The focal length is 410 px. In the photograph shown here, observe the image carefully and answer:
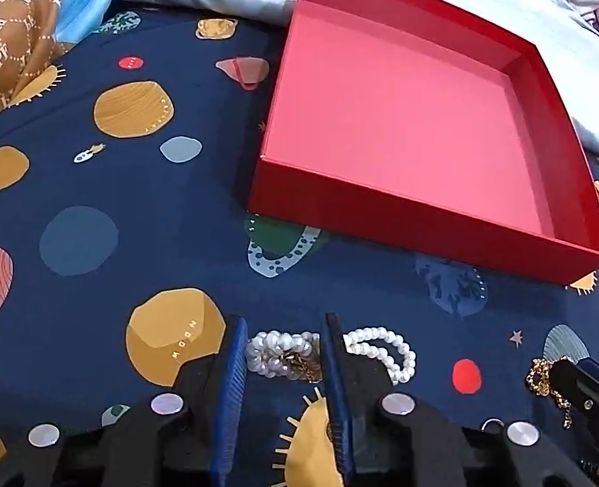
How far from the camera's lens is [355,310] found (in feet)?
0.662

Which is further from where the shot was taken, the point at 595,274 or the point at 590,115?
the point at 590,115

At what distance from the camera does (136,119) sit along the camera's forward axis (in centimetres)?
24.0

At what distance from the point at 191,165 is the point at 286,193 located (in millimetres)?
67

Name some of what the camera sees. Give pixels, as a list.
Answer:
- pearl bracelet (282, 350)

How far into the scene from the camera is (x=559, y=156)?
0.944ft

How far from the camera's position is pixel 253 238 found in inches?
8.28

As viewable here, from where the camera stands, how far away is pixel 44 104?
0.752 ft

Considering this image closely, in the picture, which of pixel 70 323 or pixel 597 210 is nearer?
pixel 70 323

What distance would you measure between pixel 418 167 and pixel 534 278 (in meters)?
0.111

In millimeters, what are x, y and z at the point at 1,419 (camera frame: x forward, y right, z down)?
(124, -119, 74)

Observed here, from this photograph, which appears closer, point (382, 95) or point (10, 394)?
point (10, 394)

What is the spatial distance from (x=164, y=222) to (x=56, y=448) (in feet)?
0.498

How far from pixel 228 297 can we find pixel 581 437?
227 mm

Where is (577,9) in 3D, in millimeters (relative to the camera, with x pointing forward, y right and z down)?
(853, 823, -658)

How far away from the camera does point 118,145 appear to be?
0.736 ft

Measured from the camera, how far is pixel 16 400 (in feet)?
0.431

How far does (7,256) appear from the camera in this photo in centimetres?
16.5
